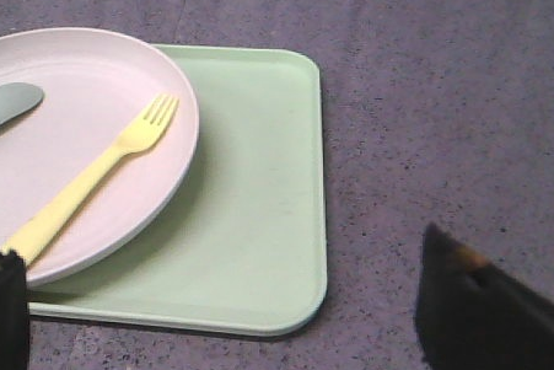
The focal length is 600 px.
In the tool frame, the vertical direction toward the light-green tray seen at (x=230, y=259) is down.
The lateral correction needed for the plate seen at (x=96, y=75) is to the left.
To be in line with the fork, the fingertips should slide 0.047 m left.
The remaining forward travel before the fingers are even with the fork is 0.311 m.
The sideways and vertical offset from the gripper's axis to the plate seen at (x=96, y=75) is 0.092 m left and 0.061 m down.
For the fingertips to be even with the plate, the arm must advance 0.362 m.
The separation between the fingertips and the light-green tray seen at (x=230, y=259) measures 0.238 m.
